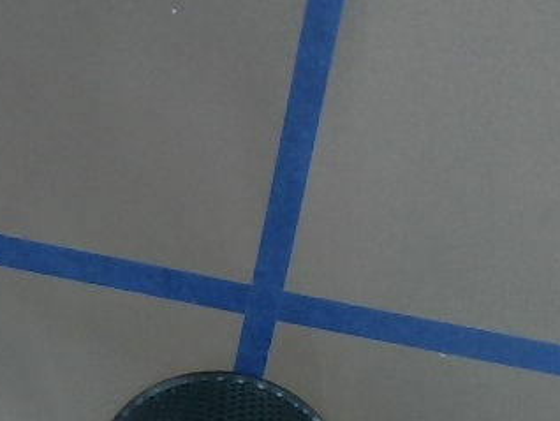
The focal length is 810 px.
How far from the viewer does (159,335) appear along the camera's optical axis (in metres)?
0.250

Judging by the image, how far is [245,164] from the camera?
239mm

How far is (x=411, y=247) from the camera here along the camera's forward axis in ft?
0.805

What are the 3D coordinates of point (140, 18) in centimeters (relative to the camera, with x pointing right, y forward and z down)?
(-3.9, 22.8, -5.3)

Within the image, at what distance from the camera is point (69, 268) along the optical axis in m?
0.245

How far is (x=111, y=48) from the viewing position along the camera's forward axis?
0.230 m

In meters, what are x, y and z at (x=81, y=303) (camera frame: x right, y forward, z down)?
(-0.061, 0.247, 0.029)

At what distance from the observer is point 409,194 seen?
0.242m

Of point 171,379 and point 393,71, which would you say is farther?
point 171,379

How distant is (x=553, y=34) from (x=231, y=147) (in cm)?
9.4

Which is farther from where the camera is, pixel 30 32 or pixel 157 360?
pixel 157 360

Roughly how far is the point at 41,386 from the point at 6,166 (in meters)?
0.072

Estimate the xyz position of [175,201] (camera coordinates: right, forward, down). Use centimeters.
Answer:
(-3.1, 24.1, -0.3)

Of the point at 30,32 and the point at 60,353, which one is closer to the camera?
the point at 30,32

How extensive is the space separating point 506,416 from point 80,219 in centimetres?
14.7

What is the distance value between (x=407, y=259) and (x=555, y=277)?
0.045 metres

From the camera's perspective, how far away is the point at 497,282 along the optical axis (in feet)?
0.815

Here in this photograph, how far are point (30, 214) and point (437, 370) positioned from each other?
13.4 cm

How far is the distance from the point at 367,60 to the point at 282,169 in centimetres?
3.9

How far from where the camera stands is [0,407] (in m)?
0.255

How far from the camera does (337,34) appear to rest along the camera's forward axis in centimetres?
23.1
